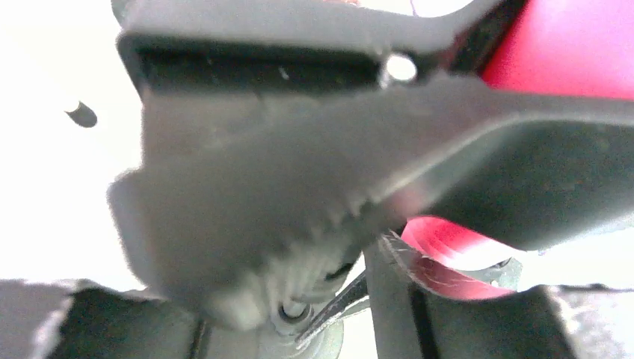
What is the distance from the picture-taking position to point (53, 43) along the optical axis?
1.154ft

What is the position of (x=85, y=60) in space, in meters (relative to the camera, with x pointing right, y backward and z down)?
(-0.263, -0.356, -0.133)

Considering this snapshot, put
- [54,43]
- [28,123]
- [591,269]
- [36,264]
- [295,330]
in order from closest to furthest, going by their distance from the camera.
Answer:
[295,330], [36,264], [28,123], [54,43], [591,269]

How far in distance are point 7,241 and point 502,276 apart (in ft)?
1.730

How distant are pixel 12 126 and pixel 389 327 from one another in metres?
0.389

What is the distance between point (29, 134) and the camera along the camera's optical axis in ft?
1.006

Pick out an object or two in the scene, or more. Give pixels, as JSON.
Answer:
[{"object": "microphone", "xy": [568, 52]}]

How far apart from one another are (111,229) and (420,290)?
316 millimetres

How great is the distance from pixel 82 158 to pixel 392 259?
340mm

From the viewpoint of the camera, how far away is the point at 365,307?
21.0 cm

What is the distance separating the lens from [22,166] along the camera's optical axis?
11.54 inches

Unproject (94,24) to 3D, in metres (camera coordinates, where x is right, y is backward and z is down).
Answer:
(-0.269, -0.379, -0.185)

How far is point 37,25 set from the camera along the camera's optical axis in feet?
1.164

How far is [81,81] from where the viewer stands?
0.345 m

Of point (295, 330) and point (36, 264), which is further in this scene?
point (36, 264)

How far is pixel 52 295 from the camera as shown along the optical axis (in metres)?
0.034

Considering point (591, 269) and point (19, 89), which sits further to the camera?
point (591, 269)

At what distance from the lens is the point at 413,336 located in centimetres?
7.1
